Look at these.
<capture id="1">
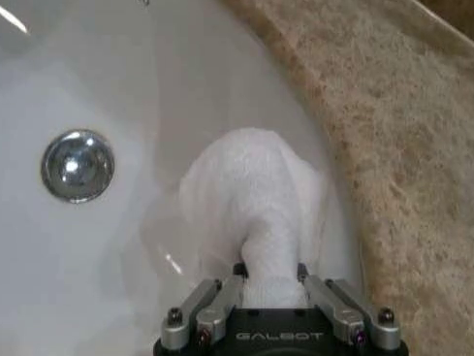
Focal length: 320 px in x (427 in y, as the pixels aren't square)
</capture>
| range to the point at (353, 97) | 19.5 cm |
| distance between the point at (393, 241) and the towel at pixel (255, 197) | 7.7 cm |
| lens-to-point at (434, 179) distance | 18.4 cm |
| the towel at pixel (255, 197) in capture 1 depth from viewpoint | 18.3 cm |
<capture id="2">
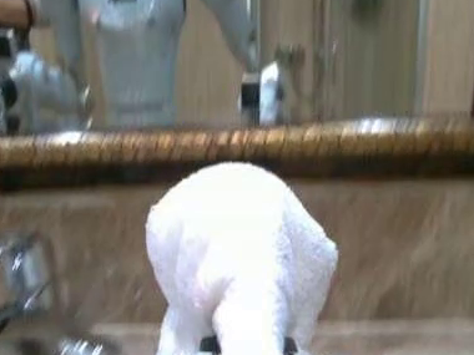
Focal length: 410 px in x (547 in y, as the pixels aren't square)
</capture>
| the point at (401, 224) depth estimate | 42.5 cm |
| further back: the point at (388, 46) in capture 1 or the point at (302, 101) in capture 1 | The point at (388, 46) in capture 1 |
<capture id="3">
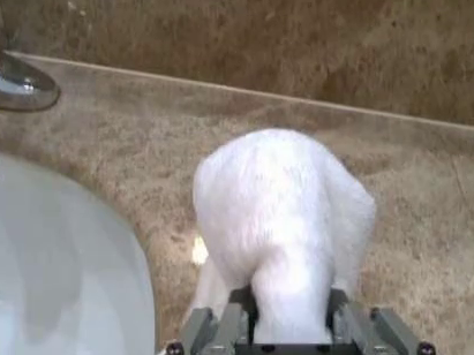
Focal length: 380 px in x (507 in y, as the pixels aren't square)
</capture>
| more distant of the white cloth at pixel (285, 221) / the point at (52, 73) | The point at (52, 73) |
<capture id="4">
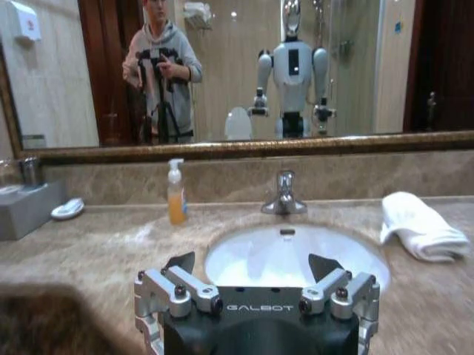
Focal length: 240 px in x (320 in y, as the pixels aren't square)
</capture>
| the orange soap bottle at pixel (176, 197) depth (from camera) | 75.4 cm |
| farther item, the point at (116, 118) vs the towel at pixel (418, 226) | The point at (116, 118) |
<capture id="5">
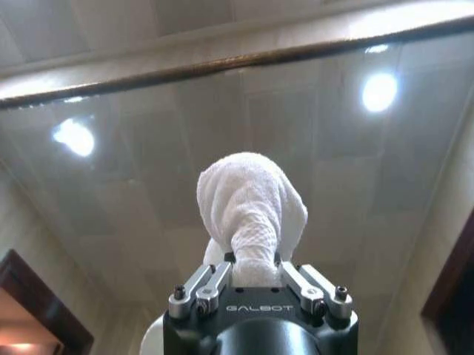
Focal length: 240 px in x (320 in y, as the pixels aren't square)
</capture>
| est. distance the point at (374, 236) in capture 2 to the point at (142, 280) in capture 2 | 25.6 cm |
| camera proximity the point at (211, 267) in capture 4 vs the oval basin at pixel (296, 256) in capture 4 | The point at (211, 267) in capture 4 |
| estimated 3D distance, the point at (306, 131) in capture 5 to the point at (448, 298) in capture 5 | 92.8 cm |
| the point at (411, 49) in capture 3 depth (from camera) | 37.3 cm |
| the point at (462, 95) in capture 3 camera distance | 38.7 cm |
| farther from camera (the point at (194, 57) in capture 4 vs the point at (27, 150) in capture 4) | The point at (194, 57) in capture 4 |
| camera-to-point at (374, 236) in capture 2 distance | 42.7 cm |
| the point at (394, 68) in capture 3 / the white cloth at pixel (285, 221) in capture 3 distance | 26.8 cm |
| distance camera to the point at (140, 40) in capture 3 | 40.4 cm |
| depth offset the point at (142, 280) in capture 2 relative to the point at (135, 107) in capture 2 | -57.0 cm |
